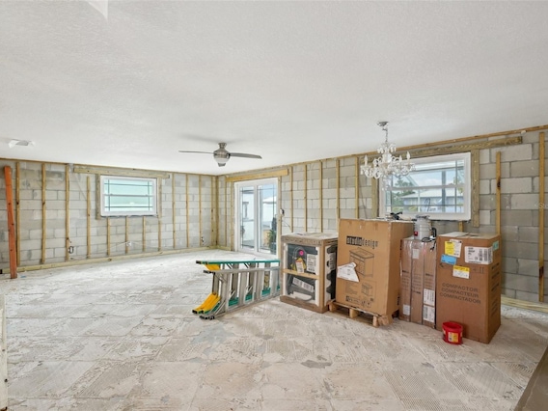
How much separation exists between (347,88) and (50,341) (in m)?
3.73

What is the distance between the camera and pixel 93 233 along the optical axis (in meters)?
6.78

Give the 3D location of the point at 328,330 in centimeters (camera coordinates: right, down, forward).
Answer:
(58, 134, 313)

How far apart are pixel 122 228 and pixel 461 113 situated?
7268 millimetres

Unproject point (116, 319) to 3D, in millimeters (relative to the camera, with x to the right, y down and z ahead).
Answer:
(-1863, 1347, 3357)

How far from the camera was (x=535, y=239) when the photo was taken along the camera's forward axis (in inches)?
155

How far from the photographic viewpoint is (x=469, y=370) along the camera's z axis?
2.41 m

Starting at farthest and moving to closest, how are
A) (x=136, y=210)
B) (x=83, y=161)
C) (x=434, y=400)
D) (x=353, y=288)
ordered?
1. (x=136, y=210)
2. (x=83, y=161)
3. (x=353, y=288)
4. (x=434, y=400)

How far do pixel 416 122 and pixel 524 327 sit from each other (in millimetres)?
2593

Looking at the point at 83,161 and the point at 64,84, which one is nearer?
the point at 64,84

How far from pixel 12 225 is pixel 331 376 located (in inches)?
250

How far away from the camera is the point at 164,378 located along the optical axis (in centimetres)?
223

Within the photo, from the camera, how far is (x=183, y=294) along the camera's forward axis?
14.2 ft

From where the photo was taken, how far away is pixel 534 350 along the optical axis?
277cm

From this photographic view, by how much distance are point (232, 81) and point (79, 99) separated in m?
1.55

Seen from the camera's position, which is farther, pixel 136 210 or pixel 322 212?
pixel 136 210

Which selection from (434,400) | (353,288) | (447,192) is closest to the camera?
(434,400)

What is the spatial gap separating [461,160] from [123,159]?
6.26 metres

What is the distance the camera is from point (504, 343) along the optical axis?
9.49ft

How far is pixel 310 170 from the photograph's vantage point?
653 centimetres

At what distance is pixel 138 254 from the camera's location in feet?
24.2

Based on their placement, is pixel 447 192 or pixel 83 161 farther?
pixel 83 161

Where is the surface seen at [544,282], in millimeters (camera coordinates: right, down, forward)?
(3471, 986, 3856)
